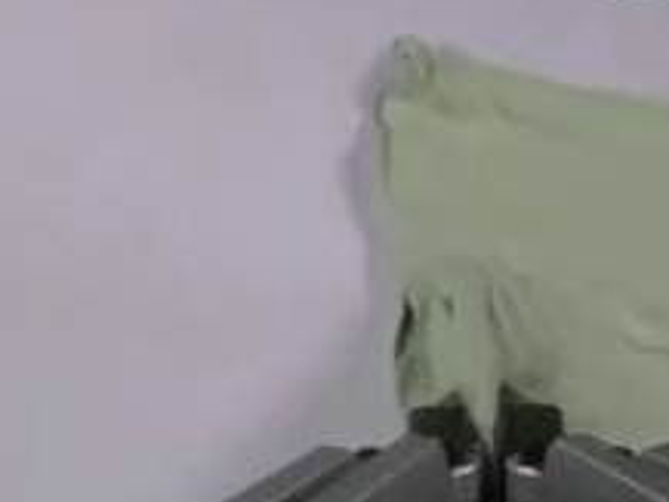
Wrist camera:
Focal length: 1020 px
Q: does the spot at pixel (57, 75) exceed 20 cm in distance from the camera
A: Yes.
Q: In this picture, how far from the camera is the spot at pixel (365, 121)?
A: 43.4 cm.
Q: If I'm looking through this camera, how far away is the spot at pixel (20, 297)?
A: 31.8 cm.
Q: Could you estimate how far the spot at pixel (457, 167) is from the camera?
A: 41.3 cm.
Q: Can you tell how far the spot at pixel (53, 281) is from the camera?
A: 32.5 cm.
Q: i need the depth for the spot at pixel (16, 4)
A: 46.0 cm.
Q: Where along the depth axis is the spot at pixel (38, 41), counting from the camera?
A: 43.9 cm.
